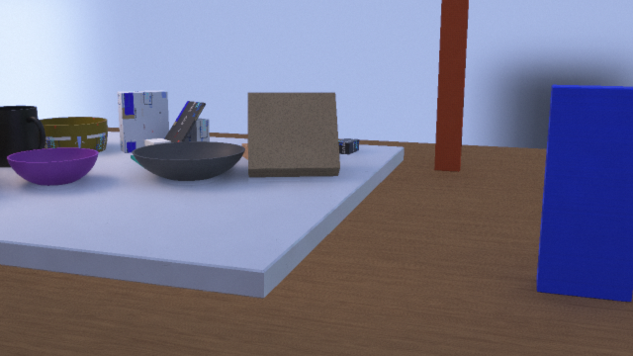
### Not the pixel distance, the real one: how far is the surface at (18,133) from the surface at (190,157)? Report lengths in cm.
30.3

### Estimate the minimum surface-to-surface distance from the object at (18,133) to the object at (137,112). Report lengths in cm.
15.5

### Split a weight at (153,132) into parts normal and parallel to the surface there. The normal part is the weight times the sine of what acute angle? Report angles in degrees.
0

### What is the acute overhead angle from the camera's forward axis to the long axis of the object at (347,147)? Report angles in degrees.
25

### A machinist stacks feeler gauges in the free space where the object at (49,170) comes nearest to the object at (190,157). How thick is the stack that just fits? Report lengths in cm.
5.2

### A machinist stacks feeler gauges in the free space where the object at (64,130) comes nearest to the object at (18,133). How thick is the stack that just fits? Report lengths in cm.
3.3

